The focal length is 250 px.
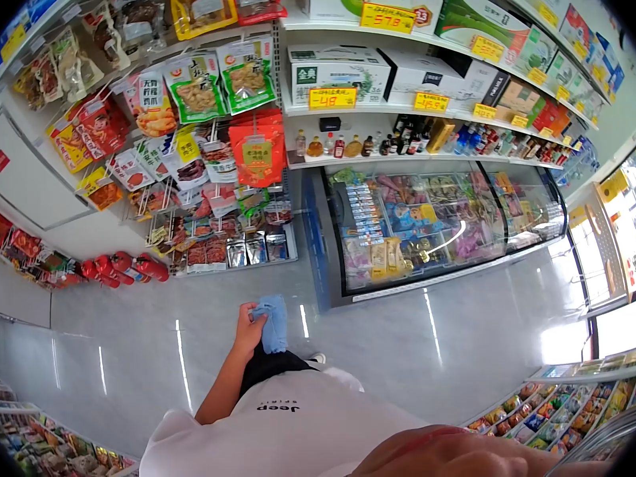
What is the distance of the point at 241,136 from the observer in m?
0.74

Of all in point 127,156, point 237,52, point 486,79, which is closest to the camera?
point 237,52

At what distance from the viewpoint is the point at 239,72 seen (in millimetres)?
552

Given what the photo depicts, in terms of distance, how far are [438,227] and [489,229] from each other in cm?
43.2

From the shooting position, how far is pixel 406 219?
1147 mm

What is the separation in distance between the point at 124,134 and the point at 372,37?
99.1 cm

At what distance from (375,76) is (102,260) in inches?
70.82

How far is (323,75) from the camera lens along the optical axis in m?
0.56

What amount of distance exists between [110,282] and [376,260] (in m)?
1.85

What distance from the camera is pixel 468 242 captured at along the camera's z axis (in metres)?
1.18

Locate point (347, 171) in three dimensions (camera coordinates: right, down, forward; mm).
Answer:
(153, -343, 1221)

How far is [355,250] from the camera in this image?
106.9cm

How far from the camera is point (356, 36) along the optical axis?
66.0 cm

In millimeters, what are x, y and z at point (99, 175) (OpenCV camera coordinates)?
(-856, -250, 641)

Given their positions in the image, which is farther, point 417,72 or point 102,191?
point 102,191

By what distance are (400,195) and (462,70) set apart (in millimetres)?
758

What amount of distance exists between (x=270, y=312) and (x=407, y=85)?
2.531ft

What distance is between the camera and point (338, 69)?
543 millimetres

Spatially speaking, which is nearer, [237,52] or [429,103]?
[237,52]

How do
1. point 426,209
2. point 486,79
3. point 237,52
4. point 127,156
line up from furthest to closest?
point 426,209
point 127,156
point 486,79
point 237,52

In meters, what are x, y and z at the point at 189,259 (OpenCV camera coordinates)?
(-0.862, 0.139, 1.472)

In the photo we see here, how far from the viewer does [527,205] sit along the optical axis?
4.399ft

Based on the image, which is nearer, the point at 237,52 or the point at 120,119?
the point at 237,52
